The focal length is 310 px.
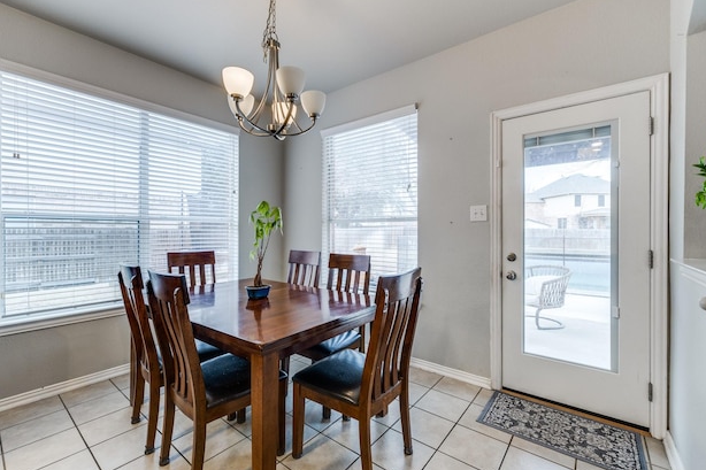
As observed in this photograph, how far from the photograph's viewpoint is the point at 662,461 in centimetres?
163

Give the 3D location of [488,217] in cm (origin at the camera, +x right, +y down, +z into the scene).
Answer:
(102, -13, 237)

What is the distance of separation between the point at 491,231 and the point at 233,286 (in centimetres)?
199

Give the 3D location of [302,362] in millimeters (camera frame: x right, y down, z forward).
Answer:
(-460, 1168, 2847)

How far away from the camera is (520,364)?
2261 mm

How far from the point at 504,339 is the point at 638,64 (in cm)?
194

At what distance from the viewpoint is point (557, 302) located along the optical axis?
2147 mm

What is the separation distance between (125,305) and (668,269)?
10.0 feet

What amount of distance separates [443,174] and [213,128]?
2337mm

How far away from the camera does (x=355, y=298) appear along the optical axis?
2020 mm

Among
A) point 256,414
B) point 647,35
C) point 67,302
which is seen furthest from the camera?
point 67,302

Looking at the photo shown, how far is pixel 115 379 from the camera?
96.2 inches

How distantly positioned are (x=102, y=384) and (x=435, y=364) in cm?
264

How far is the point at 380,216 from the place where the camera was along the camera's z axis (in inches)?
121

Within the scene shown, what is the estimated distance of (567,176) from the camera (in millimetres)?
2097

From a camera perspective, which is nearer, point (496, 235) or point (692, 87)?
point (692, 87)

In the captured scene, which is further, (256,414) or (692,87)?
(692,87)

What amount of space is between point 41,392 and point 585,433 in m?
3.55

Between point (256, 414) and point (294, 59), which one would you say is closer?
point (256, 414)

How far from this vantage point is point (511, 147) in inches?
90.4

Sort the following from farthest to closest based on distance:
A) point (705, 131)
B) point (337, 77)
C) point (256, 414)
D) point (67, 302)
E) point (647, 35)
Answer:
point (337, 77), point (67, 302), point (647, 35), point (705, 131), point (256, 414)

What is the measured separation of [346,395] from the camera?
143 centimetres

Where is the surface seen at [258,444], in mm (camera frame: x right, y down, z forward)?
(-379, 835, 1239)
